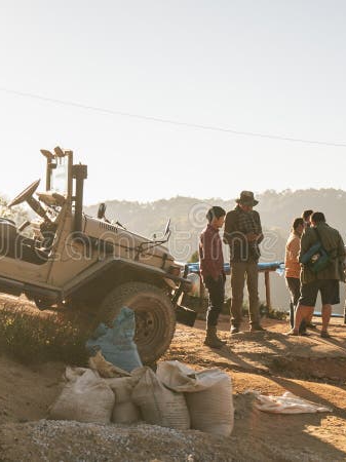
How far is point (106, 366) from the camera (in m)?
5.781
